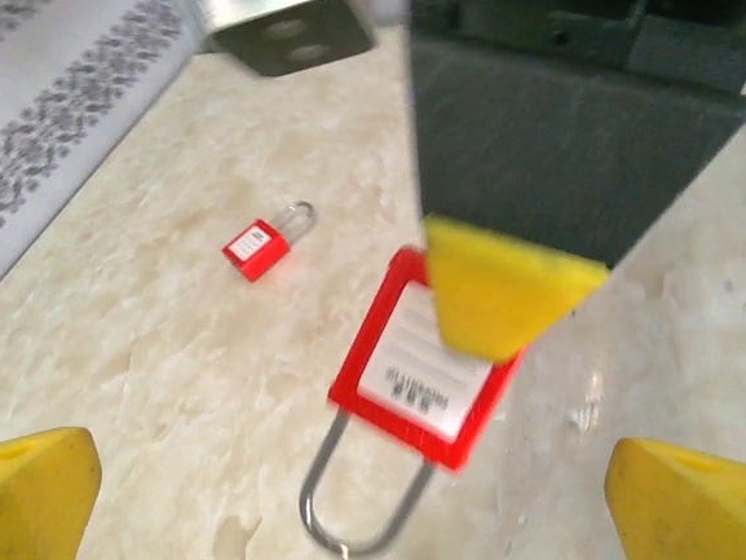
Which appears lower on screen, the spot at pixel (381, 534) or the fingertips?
the spot at pixel (381, 534)
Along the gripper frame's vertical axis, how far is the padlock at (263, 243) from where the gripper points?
9.3 centimeters down
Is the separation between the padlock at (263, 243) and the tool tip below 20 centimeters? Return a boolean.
false
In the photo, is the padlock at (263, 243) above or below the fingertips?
above
